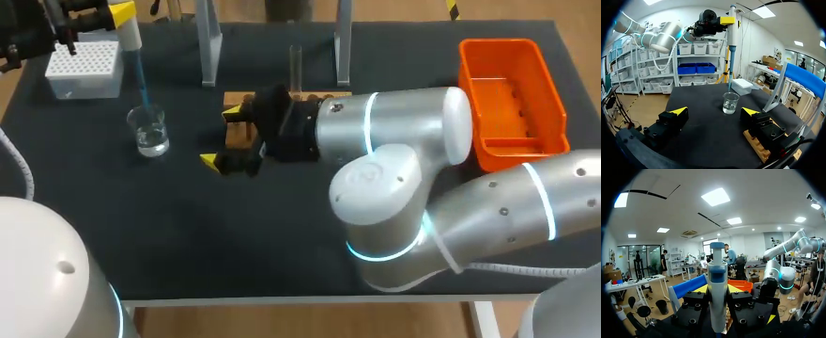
Query: Depth reading at point (751, 56), in centimetres? Return JSON.
Result: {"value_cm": 255.9}
Query: What's the distance from my viewpoint to point (724, 21), in centimetres? Return JSON.
Result: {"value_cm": 15.0}
Query: Say the depth of point (738, 121). (in centimetres) Return JSON.
Result: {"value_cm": 27.0}
Query: Depth-wise, point (695, 50) or point (679, 36): which comes first? Return JSON.
Result: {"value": "point (679, 36)"}
Query: What's the distance to point (752, 91) from the camera position, in centimetres? Return JSON.
Result: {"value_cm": 51.1}
Query: How far is point (695, 50) away from point (740, 26), in centimetres? Return JSON.
Result: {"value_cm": 194.3}
